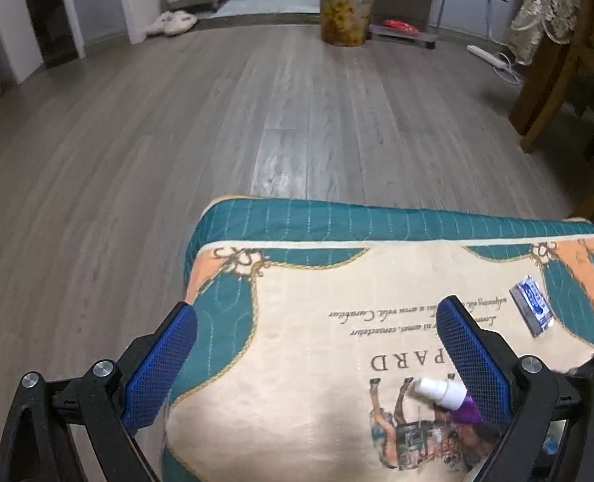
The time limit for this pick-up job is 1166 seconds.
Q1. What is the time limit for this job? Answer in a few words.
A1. 1166 seconds

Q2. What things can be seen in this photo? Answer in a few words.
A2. Cloth-covered surface, small packet, white-capped purple item, patterned bin, shoes, power strip, wooden floor

Q3. Please tell me the depth of the packet at [533, 305] as seen from the camera. I need it in cm. Answer in a sentence.
A3. It's roughly 21.9 centimetres from the lens.

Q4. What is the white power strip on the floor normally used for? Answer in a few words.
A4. Plugging in electrical devices

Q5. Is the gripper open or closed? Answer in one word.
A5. Open

Q6. Which is nearer to the camera, would you say: pixel [203, 142] or the point at [318, 387]? Answer in a sentence.
A6. That's the point at [318, 387].

Q7. Report the depth value at the full patterned waste bin at [348, 12]. I need it in cm. Answer in a sentence.
A7. The full patterned waste bin at [348, 12] sits about 90.5 centimetres away.

